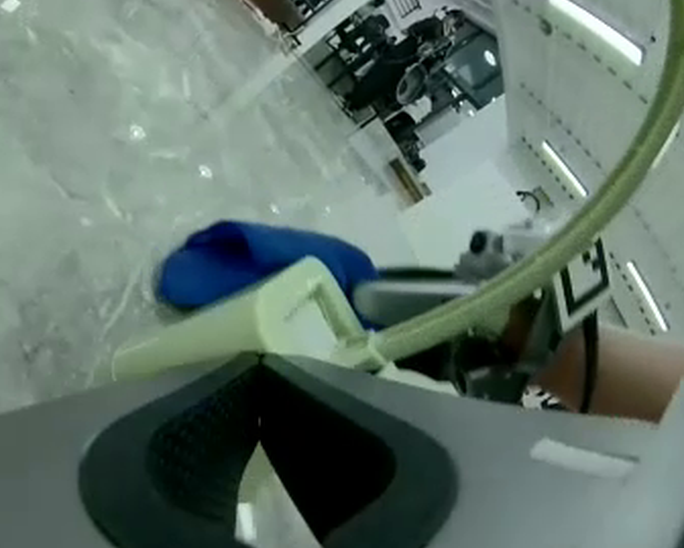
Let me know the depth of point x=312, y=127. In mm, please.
971 mm

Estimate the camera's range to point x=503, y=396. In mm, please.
231 mm

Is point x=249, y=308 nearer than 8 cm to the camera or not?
No

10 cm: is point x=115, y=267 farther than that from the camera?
Yes

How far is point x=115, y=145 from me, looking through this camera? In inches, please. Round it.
8 in

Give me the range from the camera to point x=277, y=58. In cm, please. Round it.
117 cm

